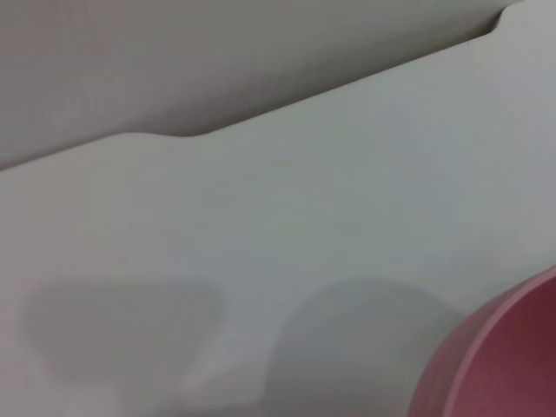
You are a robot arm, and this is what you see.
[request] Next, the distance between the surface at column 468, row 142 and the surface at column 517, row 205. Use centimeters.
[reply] Roughly 6.0 centimeters.
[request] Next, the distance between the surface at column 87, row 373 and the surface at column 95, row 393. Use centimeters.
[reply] Roughly 1.1 centimeters.
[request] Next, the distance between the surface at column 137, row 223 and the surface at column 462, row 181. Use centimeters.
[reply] Roughly 22.8 centimeters.
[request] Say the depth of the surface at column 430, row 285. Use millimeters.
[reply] The camera is 331 millimeters from the surface at column 430, row 285.
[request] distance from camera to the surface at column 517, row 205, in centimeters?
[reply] It's 37.7 centimeters away.
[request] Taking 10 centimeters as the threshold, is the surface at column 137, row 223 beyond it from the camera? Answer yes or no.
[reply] yes
